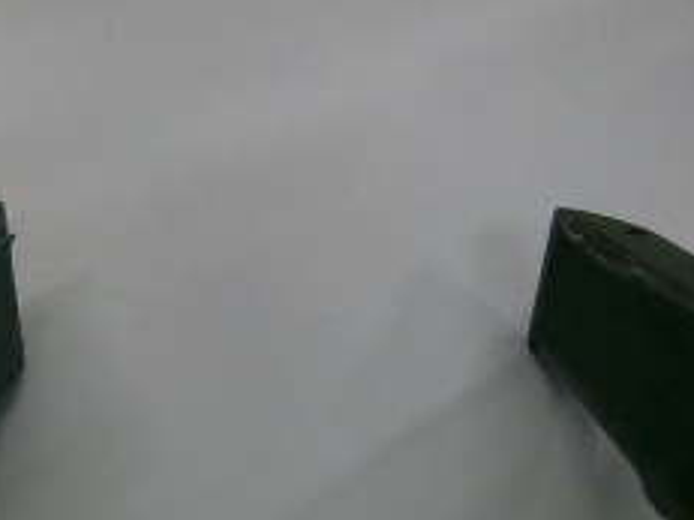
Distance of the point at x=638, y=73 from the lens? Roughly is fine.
157 mm
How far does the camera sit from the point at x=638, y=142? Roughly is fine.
144 mm
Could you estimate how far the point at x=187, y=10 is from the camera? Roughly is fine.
147 mm
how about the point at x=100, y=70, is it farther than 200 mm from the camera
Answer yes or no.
No
